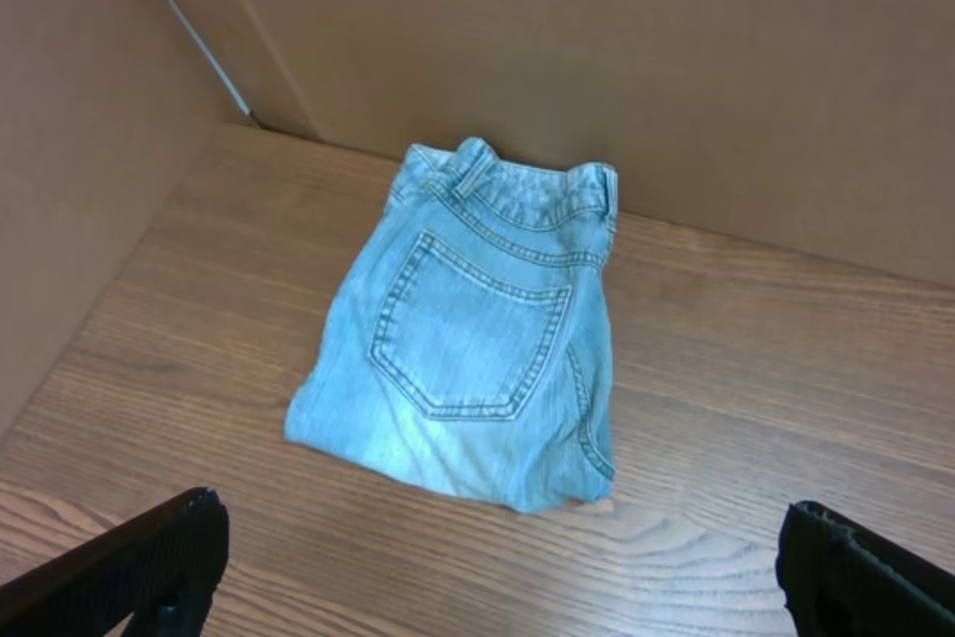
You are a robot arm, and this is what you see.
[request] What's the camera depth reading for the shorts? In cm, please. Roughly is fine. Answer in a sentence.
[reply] The shorts sits about 41 cm away.
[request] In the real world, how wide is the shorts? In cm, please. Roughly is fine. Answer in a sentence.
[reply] It's about 20 cm across.
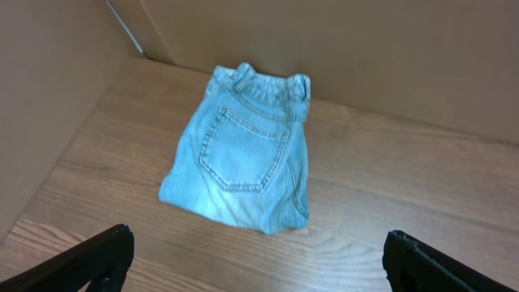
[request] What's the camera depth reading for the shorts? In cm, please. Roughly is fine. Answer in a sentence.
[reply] The shorts sits about 40 cm away.
